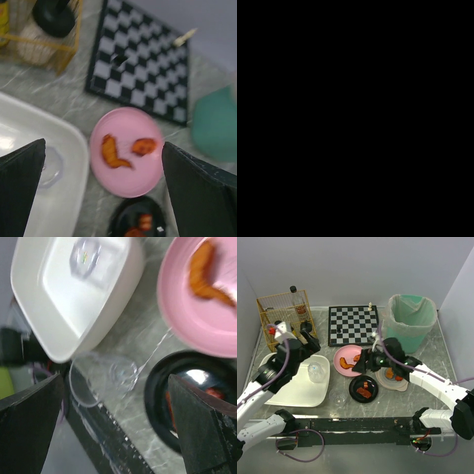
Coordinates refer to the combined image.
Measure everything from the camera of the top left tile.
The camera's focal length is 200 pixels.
Looking at this frame, should the TCP go left to align with the food plate seen at (x=127, y=180)?
No.
How far ahead of the fingertips is the food plate seen at (x=127, y=180), measured along the gripper's pointing direction in inches? Answer in a sentence.
Counting only the direction the gripper points, the food plate seen at (x=127, y=180) is ahead of the jaw tips by 4.1 inches.
